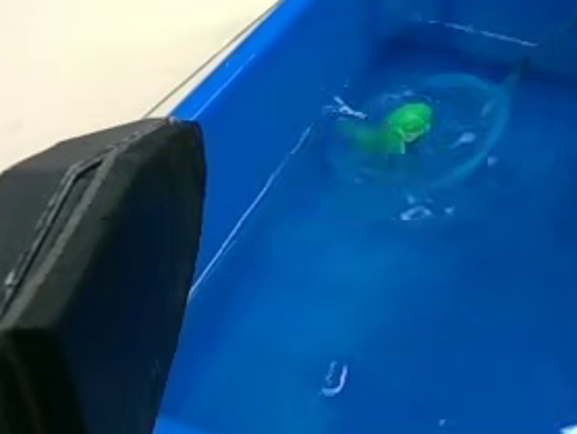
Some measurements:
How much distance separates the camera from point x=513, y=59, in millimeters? Around 367 mm.
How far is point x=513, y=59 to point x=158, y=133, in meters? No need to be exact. I'd say 0.31 m.
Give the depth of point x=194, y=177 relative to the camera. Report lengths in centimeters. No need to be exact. About 9 cm from the camera.
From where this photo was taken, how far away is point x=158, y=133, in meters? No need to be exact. 0.08 m, roughly.
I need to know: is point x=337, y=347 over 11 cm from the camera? yes
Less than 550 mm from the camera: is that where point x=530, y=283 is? yes
